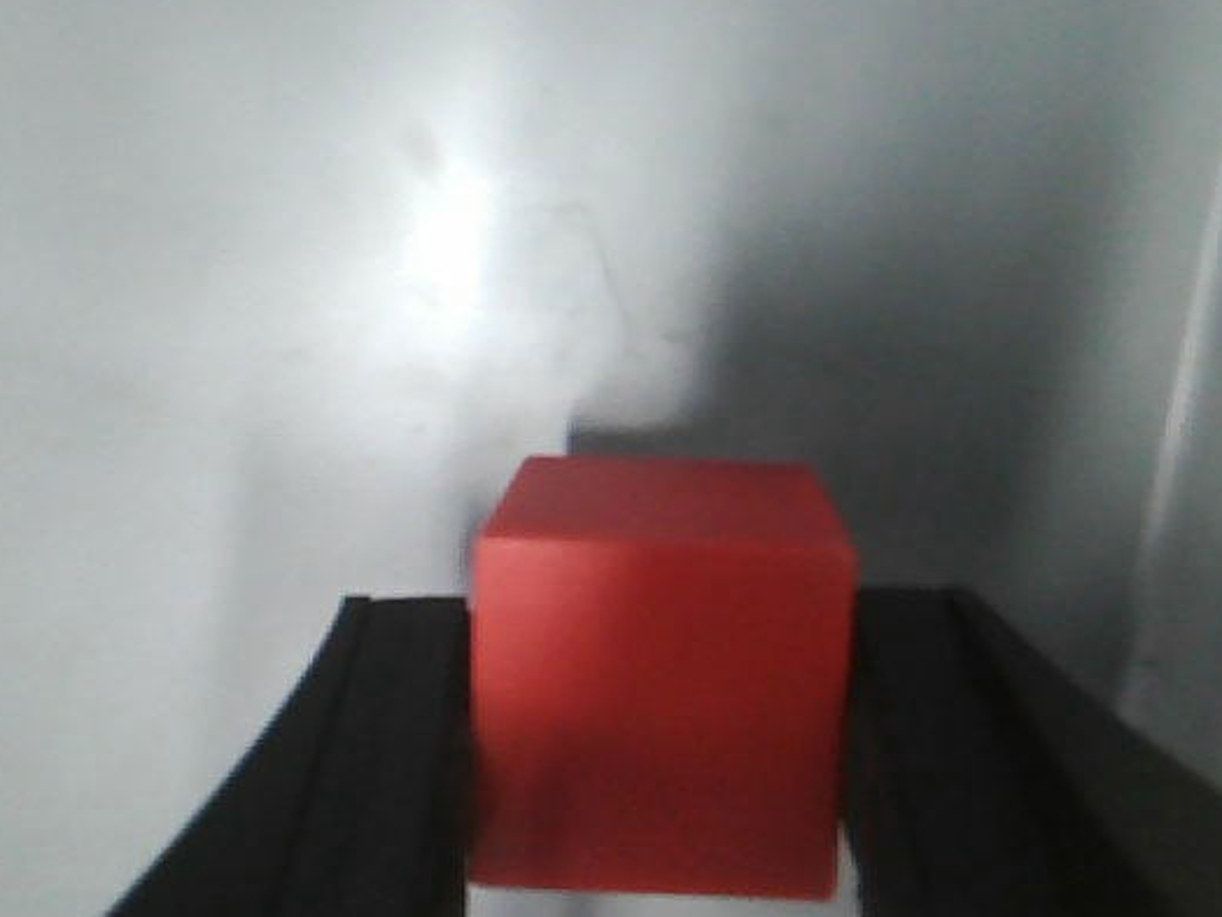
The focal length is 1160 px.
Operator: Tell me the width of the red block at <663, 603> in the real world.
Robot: ~1.3 in
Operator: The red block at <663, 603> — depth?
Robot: ~4.0 in
